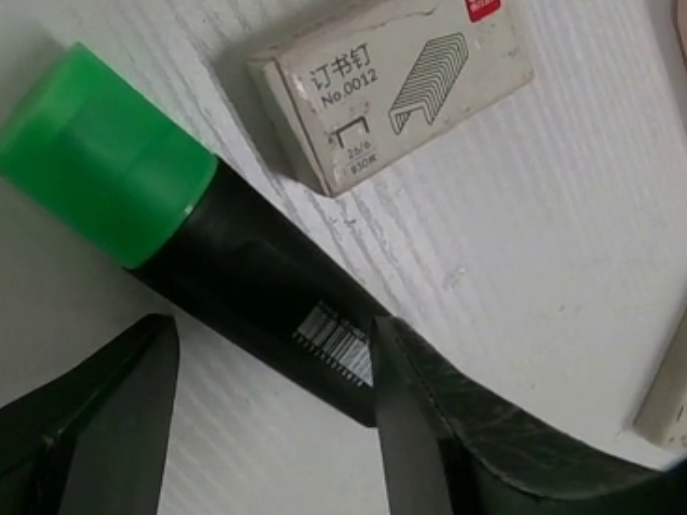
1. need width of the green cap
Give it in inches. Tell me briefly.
My estimate is 1.3 inches.
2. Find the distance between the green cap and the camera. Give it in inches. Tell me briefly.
The depth is 4.5 inches.
